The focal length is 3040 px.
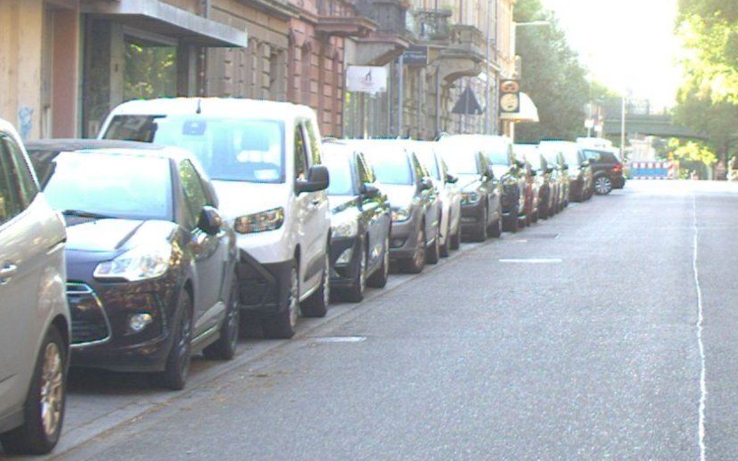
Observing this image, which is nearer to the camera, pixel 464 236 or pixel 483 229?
pixel 464 236

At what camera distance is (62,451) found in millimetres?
14394

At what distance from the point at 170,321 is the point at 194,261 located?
1.84ft

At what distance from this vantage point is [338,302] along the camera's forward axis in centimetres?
2564

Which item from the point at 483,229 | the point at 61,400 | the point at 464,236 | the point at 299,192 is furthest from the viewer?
the point at 483,229

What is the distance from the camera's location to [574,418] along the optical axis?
16.8 meters

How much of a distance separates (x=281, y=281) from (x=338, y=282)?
2.22 metres

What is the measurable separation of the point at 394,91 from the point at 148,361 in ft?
199

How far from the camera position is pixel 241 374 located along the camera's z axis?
19.7 m

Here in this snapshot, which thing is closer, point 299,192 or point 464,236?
point 299,192

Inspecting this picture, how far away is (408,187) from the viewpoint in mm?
34360

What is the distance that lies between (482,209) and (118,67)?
690 cm

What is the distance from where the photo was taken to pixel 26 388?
13.6 m

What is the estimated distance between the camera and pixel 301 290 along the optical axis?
2253cm

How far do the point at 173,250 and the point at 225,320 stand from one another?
46.5 inches

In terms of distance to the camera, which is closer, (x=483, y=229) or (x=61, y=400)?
(x=61, y=400)

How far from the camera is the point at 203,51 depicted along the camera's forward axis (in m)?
50.3

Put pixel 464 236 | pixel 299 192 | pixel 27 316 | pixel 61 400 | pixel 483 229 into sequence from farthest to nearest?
pixel 483 229, pixel 464 236, pixel 299 192, pixel 61 400, pixel 27 316

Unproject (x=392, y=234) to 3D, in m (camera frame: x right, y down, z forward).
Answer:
(0.22, 0.03, 28.29)

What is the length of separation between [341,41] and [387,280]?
39731 millimetres

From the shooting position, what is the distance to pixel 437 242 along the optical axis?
111 feet

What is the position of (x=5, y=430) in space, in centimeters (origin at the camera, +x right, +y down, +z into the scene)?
(-161, 88, 1354)

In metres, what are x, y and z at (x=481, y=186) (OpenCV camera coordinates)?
(1.49, -0.57, 40.14)
